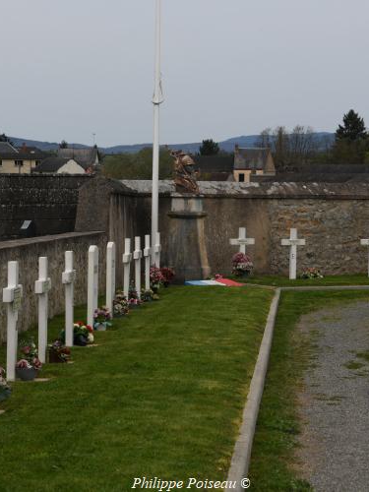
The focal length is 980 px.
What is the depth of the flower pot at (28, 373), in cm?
1143.8
